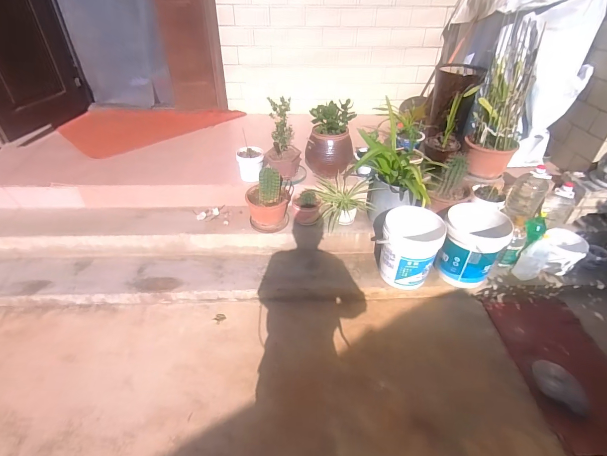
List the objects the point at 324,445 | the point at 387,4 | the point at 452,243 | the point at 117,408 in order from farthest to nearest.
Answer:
the point at 387,4 → the point at 452,243 → the point at 117,408 → the point at 324,445

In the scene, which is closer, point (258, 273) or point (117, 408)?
point (117, 408)

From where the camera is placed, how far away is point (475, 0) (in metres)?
2.176

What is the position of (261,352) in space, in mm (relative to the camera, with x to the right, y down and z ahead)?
(-196, 585, 1563)

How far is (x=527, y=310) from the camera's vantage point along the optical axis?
1780 millimetres

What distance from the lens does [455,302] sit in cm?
180.2

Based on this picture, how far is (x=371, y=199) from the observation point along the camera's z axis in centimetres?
192.1

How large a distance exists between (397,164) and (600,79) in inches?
50.79

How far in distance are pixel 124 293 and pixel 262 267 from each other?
2.476ft

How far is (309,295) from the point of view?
1801 mm

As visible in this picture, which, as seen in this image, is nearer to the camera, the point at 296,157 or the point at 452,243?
the point at 452,243

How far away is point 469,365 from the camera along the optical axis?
152.8 centimetres

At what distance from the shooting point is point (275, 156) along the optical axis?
193.9 centimetres

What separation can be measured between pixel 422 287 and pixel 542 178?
0.879 metres

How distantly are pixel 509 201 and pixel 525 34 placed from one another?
33.66 inches

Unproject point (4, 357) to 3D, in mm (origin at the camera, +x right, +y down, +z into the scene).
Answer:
(-1380, 597, 1529)

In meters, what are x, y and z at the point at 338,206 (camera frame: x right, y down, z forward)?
(0.193, -0.120, 1.847)

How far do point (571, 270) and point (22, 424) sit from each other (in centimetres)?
274.4

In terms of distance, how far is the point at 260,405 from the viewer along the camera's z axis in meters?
1.361

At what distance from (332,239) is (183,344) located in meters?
0.946

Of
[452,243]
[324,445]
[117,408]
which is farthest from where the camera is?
[452,243]

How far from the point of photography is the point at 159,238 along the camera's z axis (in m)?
1.911

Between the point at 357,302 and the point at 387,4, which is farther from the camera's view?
the point at 387,4
